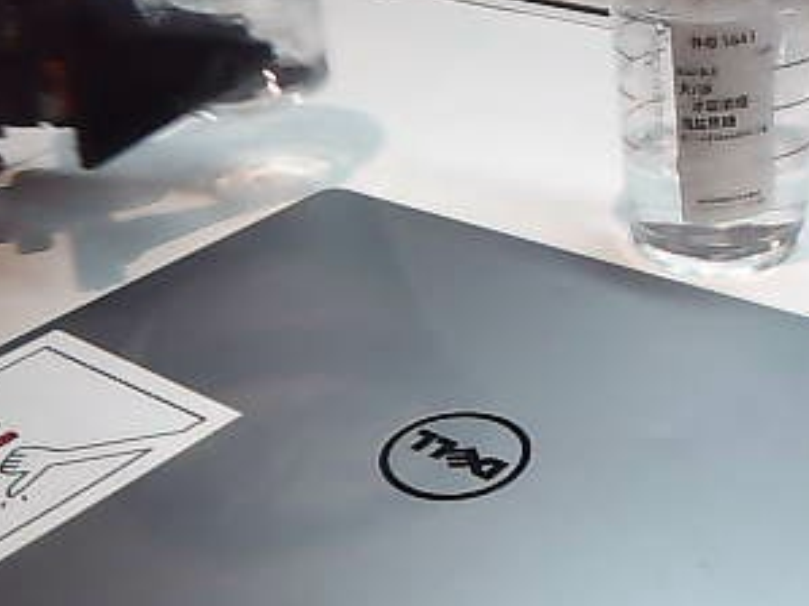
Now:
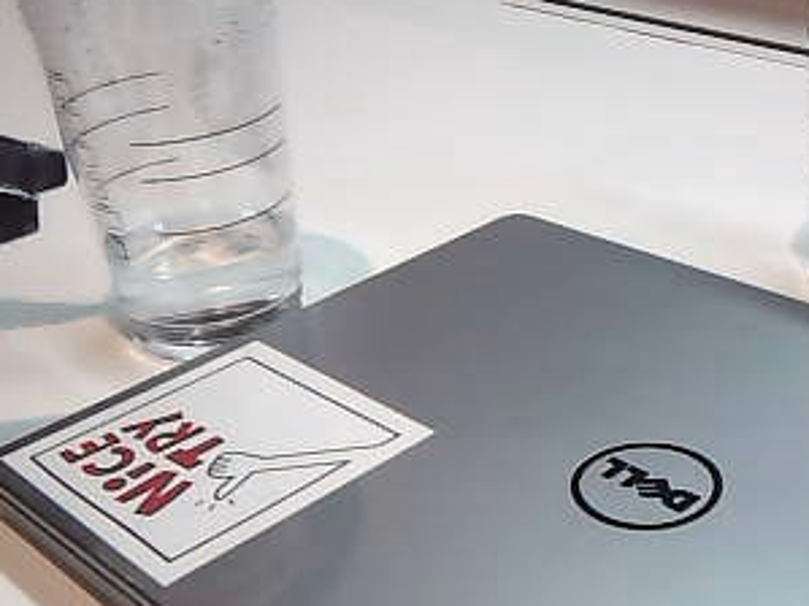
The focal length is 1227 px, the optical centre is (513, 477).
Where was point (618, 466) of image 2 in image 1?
[427, 438]
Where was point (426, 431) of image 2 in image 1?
[232, 414]
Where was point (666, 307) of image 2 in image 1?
[480, 275]
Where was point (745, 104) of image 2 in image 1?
[570, 70]
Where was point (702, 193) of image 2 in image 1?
[525, 161]
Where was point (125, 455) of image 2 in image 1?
out of view
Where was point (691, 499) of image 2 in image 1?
[499, 466]
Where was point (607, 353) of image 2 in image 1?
[419, 324]
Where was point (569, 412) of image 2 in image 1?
[379, 386]
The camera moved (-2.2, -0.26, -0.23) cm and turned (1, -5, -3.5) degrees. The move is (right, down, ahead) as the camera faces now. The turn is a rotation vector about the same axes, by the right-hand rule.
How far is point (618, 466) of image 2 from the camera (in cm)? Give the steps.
Match in image 1: (427, 438)
Lens distortion: small
Without the rotation = (427, 438) rotated by (-1, 5, 3.5) degrees = (536, 458)
Disparity in x = 536 - 618 = -82 px
Pixels from centre = 536 - 513 = 23 px
Depth = (focal length * move right - pixels from centre * move ahead) / disparity = (1227 * (-2.2) - 23 * (-0.23)) / (-82) = (-2699.4 - (-5.29)) / (-82) = -2694.11 / (-82) = 32.9 cm
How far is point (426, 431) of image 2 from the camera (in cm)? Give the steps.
Match in image 1: (232, 414)
Lens distortion: small
Without the rotation = (232, 414) rotated by (-1, 5, 3.5) degrees = (347, 423)
Disparity in x = 347 - 426 = -79 px
Pixels from centre = 347 - 513 = -166 px
Depth = (focal length * move right - pixels from centre * move ahead) / disparity = (1227 * (-2.2) - (-166) * (-0.23)) / (-79) = (-2699.4 - 38.18) / (-79) = -2737.58 / (-79) = 34.7 cm
